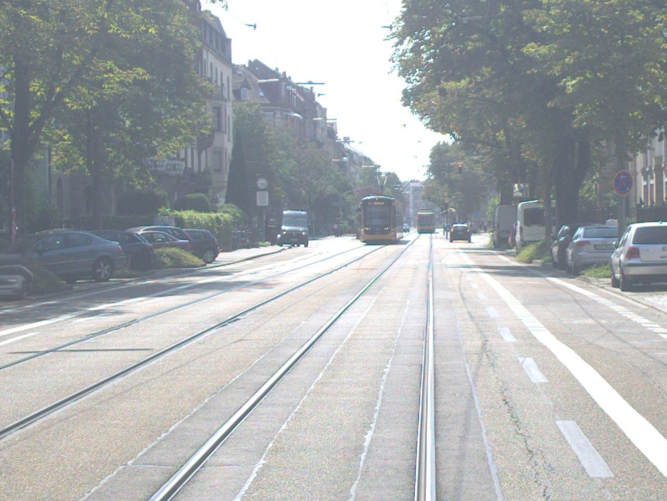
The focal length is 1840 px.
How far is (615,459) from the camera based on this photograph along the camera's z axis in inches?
450

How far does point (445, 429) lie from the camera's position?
44.1 feet

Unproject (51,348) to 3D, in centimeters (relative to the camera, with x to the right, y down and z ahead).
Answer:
(-343, 119, 2244)

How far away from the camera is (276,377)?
17.9 metres

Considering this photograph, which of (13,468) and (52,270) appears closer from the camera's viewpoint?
(13,468)

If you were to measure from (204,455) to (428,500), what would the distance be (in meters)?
2.41

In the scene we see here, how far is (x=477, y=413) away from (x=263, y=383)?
10.5ft

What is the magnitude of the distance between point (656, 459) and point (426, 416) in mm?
2830

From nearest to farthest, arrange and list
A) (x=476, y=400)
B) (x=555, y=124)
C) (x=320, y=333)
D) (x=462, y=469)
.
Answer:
(x=462, y=469) → (x=476, y=400) → (x=320, y=333) → (x=555, y=124)

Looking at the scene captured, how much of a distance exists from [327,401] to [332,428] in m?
2.05

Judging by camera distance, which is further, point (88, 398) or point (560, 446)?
point (88, 398)

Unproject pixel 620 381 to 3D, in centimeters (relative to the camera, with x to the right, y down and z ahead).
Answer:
(267, 121, 1698)

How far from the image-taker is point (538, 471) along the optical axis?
1124 cm

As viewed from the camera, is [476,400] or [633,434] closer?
[633,434]

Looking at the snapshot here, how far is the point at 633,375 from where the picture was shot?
57.9 ft

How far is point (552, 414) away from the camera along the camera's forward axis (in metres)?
14.5

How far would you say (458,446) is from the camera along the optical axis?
41.1ft

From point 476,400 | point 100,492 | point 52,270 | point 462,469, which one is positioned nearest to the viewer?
point 100,492

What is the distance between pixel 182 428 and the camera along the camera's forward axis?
13.7 metres

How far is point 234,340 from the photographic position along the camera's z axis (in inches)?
906

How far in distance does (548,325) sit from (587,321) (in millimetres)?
1538

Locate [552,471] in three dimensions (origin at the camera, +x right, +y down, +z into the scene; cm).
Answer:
(135, 135, 1128)

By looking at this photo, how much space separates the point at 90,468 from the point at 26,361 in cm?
919
